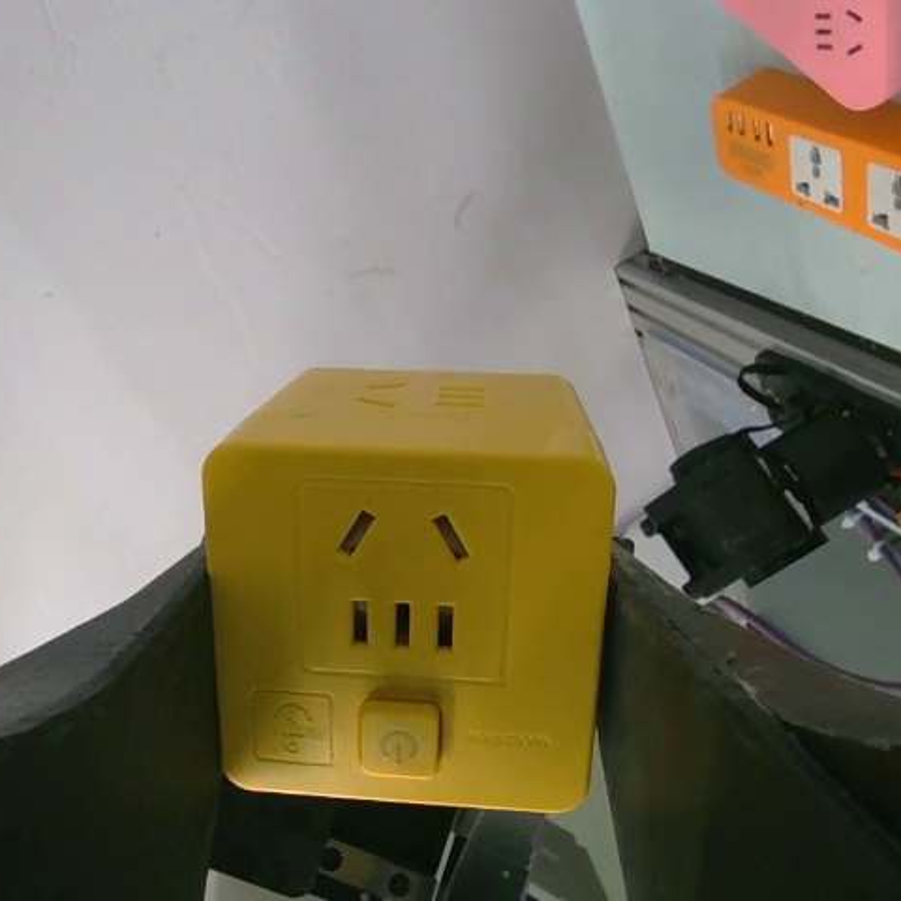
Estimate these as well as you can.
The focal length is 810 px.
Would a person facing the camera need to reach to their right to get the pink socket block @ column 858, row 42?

no

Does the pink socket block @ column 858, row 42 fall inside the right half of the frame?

yes

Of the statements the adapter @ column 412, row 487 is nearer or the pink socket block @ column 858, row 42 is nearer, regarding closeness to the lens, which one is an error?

the pink socket block is nearer

